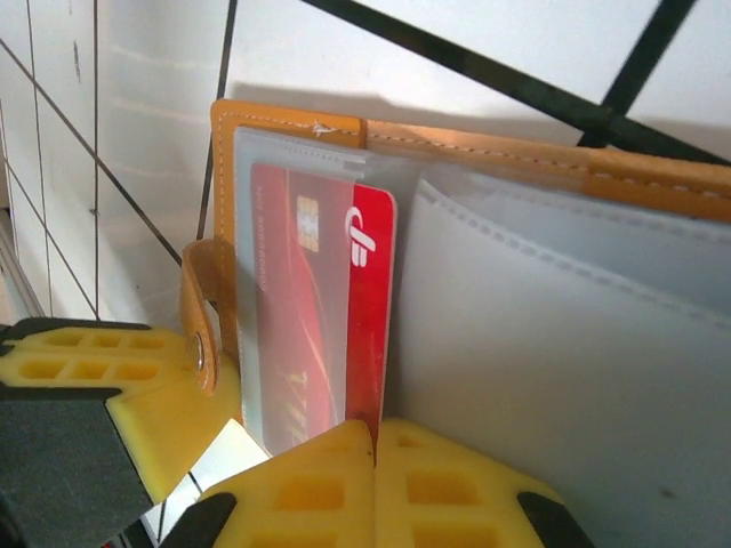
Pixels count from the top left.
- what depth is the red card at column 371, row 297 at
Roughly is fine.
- 3 inches
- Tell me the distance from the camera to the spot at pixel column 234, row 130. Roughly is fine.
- 5 inches
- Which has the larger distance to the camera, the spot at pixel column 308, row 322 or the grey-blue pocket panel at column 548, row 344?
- the spot at pixel column 308, row 322
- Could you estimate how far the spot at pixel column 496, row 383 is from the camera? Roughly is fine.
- 3 inches
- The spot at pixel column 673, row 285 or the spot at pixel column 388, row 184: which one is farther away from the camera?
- the spot at pixel column 388, row 184
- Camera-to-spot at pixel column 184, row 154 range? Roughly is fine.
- 6 inches
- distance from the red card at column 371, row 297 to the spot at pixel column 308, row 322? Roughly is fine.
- 1 inch
